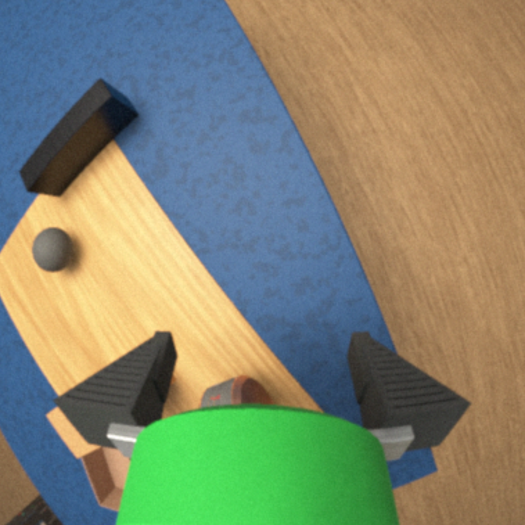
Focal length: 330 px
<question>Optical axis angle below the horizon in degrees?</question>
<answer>Approx. 80°.</answer>
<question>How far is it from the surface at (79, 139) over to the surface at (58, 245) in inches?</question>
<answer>Approx. 3.7 inches.</answer>
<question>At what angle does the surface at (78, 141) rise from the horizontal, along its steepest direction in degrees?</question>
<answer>Approx. 89°.</answer>
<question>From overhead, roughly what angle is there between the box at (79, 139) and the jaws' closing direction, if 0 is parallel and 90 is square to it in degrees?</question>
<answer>Approx. 37°.</answer>
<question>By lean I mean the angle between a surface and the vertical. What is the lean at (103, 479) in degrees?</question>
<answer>Approx. 0°.</answer>
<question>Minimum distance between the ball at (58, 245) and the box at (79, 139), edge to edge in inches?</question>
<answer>Approx. 1.3 inches.</answer>
